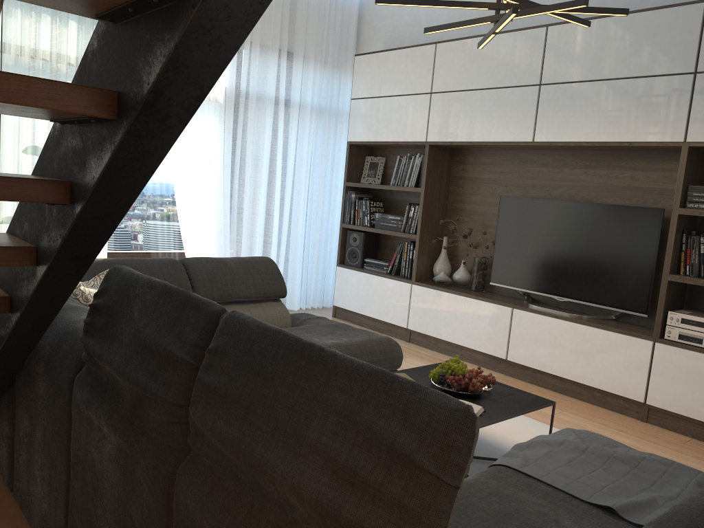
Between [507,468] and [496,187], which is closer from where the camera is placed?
[507,468]

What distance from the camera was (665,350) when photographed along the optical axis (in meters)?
3.61

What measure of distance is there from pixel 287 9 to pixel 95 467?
4.84m

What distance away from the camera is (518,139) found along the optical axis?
4.35 metres

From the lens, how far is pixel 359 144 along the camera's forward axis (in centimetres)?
564

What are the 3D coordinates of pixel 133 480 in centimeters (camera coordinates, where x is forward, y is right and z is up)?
(138, -50, -49)

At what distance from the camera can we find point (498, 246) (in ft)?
15.5

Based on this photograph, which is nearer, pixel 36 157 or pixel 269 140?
pixel 36 157

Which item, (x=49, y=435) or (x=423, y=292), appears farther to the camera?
(x=423, y=292)

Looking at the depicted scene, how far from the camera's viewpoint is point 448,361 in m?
2.98

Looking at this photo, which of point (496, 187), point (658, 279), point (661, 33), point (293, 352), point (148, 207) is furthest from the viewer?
point (148, 207)

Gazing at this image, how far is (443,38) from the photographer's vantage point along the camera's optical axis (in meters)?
5.29

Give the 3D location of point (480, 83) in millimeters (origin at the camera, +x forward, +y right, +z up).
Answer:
(4585, 969, 1357)

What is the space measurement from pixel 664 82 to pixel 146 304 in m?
3.37

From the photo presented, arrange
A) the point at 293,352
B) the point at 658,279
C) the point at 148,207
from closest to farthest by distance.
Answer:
the point at 293,352, the point at 658,279, the point at 148,207

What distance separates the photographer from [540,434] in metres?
3.35

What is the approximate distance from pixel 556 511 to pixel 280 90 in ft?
15.3

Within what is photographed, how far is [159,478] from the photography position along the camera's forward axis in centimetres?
127

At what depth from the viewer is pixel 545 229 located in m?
4.41

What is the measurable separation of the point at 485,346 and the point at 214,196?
2556 millimetres

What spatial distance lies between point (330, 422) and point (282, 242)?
4944 mm

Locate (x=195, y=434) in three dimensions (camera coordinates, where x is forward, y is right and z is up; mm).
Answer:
(1206, -309, -338)

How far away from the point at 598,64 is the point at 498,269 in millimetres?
1618
